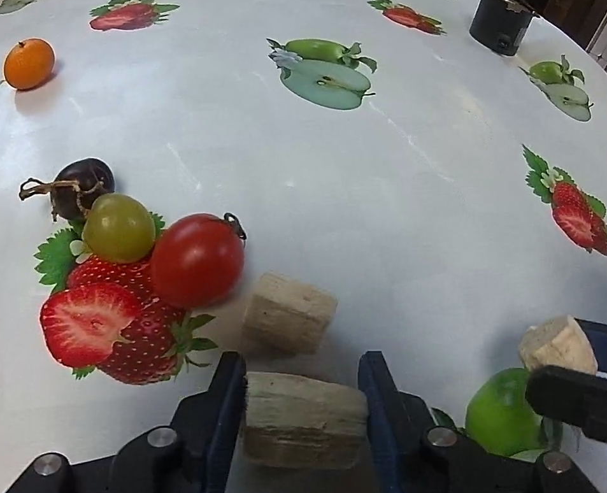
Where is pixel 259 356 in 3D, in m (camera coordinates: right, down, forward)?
(-0.015, 0.038, 0.132)

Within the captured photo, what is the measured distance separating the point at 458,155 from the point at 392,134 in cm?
4.3

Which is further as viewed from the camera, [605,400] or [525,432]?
[525,432]

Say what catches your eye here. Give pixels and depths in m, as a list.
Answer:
- table [416, 176]: 0.199 m
- green grape [118, 227]: 0.129 m
- dry stem [62, 185]: 0.127 m
- red tomato [198, 260]: 0.119 m

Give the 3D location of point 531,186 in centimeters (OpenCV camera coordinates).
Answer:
(14.5, -3.9, 21.8)

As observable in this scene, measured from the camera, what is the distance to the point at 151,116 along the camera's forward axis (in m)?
0.19

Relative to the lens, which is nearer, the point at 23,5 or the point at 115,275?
the point at 115,275

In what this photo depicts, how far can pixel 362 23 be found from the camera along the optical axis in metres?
0.30

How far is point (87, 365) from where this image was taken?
0.388 feet

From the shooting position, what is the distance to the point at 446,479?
64 mm

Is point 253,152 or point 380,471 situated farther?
point 253,152

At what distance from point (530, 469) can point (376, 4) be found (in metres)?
0.41

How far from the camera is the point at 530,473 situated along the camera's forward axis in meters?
0.07

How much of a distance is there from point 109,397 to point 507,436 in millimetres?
150

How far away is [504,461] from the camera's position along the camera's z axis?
0.227 ft

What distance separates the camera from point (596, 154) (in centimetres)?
27.1

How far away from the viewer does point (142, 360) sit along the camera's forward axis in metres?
0.12

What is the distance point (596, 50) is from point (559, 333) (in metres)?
2.97
